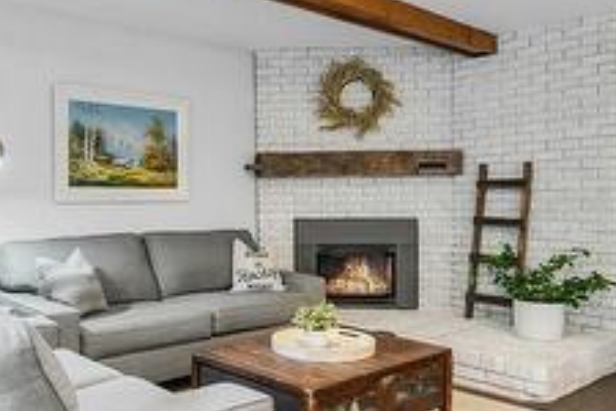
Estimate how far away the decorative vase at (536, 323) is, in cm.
420.1
